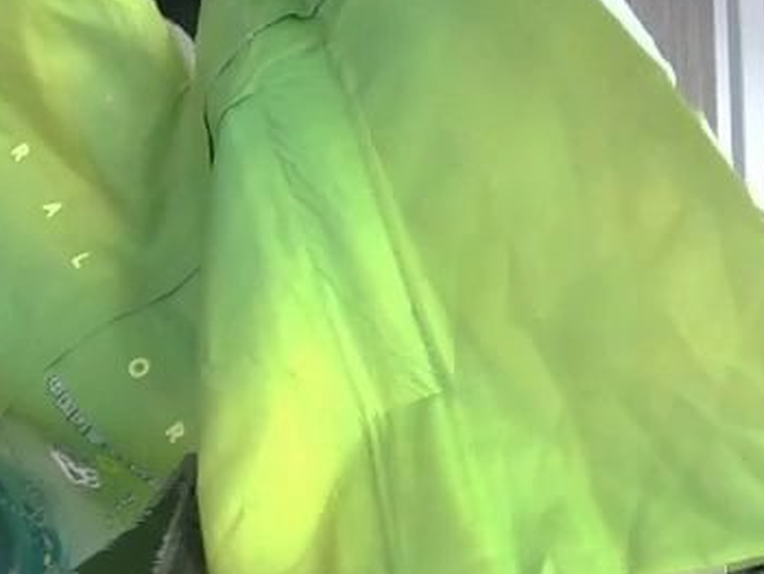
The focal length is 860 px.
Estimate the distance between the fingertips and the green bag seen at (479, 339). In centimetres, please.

Around 5.8 cm, I'd say.

